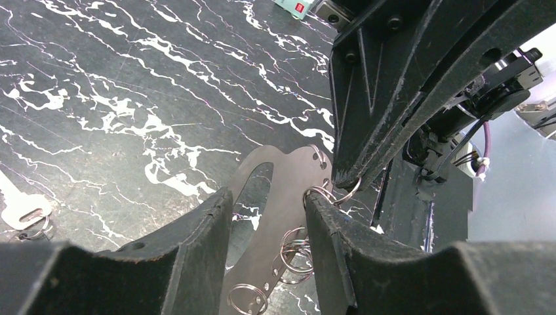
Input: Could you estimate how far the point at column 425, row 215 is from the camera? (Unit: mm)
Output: Approx. 341mm
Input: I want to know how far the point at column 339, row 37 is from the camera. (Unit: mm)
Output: Approx. 157mm
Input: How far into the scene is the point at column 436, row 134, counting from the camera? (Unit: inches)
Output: Approx. 16.5in
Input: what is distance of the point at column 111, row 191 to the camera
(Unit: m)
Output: Approx. 0.225m
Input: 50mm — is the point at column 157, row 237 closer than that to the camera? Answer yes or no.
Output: No
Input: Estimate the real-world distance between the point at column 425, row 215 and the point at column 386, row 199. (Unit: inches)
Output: Approx. 2.2in
